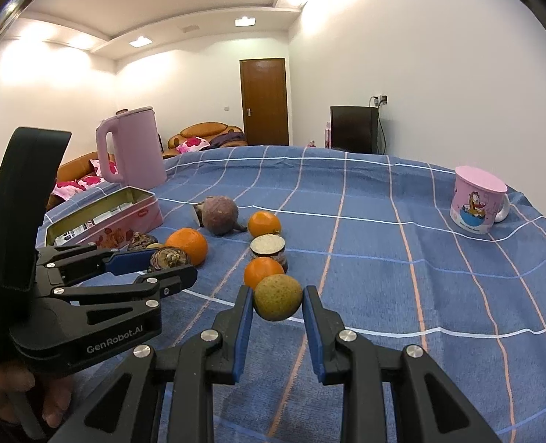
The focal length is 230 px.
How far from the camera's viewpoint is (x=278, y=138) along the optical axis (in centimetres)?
441.4

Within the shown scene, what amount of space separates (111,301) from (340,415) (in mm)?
143

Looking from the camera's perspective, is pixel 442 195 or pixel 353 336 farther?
pixel 442 195

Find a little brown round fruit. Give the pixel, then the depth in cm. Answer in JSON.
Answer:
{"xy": [278, 297], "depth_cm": 10.6}

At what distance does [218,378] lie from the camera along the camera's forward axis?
0.191 ft

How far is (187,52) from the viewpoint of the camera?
326.5cm

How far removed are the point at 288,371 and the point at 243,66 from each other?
15.528 feet

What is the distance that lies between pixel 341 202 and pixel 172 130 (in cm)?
449.2

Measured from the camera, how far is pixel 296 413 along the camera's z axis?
0.094 metres

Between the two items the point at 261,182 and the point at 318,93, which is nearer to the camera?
the point at 261,182

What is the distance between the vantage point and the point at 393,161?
0.391m

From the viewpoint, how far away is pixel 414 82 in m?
1.014

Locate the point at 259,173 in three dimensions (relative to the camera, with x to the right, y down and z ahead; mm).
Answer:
(-29, -101, 472)

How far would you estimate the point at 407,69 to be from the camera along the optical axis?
102.3 centimetres

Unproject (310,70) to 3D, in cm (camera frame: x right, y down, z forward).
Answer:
(54.2, -222.4, 274.0)

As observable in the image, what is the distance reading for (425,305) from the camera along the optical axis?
148 mm

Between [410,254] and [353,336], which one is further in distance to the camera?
[410,254]

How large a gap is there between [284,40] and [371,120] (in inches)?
142.59
